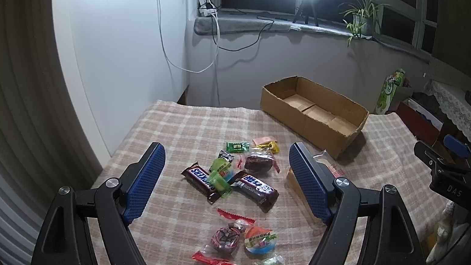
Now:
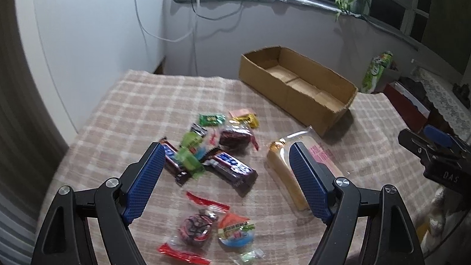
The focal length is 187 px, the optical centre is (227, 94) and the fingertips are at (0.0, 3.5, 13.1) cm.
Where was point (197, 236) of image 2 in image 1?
[227, 244]
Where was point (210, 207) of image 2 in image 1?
[238, 221]
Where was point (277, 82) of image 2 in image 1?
[295, 111]
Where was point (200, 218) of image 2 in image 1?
[230, 230]
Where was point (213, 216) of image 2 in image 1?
[241, 227]
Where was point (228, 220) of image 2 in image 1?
[253, 231]
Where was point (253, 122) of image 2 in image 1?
[275, 148]
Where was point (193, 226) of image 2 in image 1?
[224, 236]
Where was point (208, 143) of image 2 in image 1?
[235, 168]
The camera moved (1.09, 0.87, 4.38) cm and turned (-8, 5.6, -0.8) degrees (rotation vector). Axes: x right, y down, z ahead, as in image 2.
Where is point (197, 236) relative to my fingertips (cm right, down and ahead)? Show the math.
Same point in image 1: (227, 244)
Lens distortion: too large to triangulate
Estimated depth ≈ 14.7 cm
Right of the camera ≈ -3.1 cm
Down from the camera ≈ 14.5 cm
Offset = (right, down, depth) - fingertips = (-3.1, 14.5, 14.7) - (0.0, 3.5, 13.1) = (-3.1, 11.0, 1.6) cm
Is that point where the fingertips would close? no
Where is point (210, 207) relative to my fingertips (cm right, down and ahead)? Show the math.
Same point in image 1: (238, 221)
Lens distortion: too large to triangulate
Estimated depth ≈ 19.3 cm
Right of the camera ≈ -2.0 cm
Down from the camera ≈ 13.5 cm
Offset = (right, down, depth) - fingertips = (-2.0, 13.5, 19.3) - (0.0, 3.5, 13.1) = (-2.0, 10.0, 6.2) cm
Is that point where the fingertips would close? no
